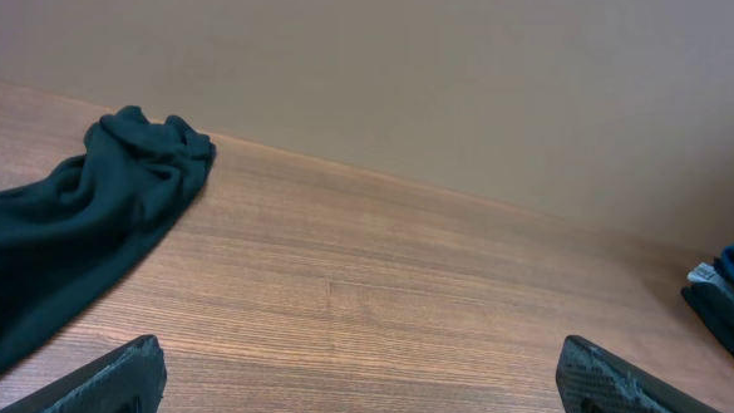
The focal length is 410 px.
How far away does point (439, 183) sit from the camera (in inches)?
26.65

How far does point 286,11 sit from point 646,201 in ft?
2.305

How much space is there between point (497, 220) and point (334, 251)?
12.75 inches

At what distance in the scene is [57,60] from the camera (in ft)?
1.679

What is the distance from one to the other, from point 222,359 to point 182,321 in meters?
0.044

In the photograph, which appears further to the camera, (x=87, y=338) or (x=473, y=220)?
(x=473, y=220)

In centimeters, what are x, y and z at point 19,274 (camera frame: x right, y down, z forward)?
(-22.2, 4.3, 25.5)

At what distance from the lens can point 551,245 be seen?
63.0 cm

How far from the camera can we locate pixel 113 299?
294mm

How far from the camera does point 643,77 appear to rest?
0.610 m

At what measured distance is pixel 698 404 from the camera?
0.207 ft

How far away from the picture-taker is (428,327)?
0.379 m

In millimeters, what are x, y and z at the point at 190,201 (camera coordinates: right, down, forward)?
(-184, -5, 421)

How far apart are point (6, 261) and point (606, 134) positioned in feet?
2.469

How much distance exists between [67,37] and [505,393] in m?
0.630

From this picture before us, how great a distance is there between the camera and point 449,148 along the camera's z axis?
0.643m

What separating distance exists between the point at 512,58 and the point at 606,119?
0.203 m

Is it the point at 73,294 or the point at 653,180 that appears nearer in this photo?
the point at 73,294

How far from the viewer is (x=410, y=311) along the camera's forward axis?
1.280ft

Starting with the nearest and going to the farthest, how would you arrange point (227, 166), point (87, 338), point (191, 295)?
point (87, 338), point (191, 295), point (227, 166)

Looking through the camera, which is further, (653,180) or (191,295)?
(653,180)

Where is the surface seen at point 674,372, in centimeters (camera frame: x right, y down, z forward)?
(34.1, 18.4, 44.6)

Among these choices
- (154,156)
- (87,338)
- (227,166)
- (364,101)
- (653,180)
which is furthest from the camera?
(653,180)
